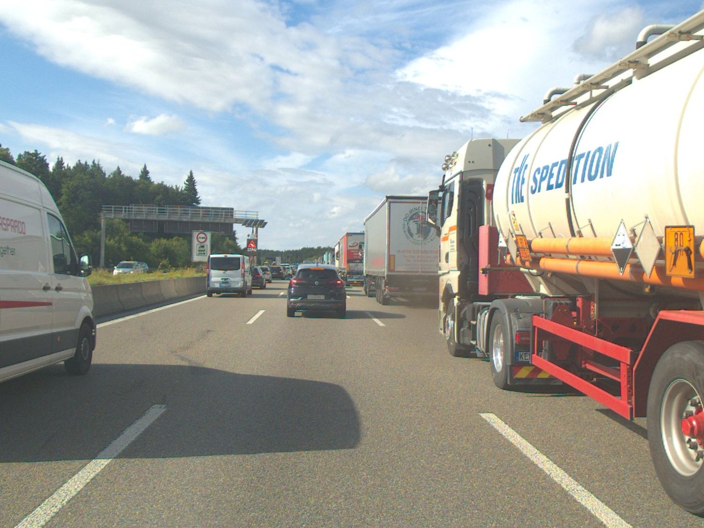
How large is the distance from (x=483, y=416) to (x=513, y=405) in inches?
42.3

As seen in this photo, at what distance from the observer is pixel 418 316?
77.9ft

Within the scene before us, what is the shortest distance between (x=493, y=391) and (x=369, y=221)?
741 inches

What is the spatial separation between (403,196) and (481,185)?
15.5m

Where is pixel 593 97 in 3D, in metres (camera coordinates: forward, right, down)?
(8.80, 2.79, -1.84)

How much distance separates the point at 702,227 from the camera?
530 cm

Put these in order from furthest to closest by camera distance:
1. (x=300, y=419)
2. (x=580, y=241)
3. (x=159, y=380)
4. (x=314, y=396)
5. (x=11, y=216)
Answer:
(x=159, y=380)
(x=314, y=396)
(x=11, y=216)
(x=300, y=419)
(x=580, y=241)

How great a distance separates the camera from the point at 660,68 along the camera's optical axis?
22.4 ft

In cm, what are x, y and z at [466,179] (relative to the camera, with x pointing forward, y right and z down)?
(1262, 190, -135)

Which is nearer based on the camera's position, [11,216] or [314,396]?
[11,216]

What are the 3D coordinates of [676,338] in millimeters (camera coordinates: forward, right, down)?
(5325, 2270, 497)

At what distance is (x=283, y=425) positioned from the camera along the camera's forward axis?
23.7 feet

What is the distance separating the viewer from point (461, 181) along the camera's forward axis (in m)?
12.8

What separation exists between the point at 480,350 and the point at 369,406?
3.71 metres

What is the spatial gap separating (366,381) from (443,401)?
5.52 ft

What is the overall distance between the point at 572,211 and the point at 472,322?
461 centimetres

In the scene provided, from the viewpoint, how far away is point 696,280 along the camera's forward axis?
16.6ft

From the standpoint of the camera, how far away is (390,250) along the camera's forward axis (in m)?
28.0

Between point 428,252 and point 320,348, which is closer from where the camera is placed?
point 320,348

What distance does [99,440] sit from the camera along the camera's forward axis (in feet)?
21.3

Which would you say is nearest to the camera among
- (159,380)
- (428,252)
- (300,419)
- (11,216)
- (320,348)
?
(300,419)

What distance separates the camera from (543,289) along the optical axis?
34.8 ft

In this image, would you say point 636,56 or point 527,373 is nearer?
point 636,56
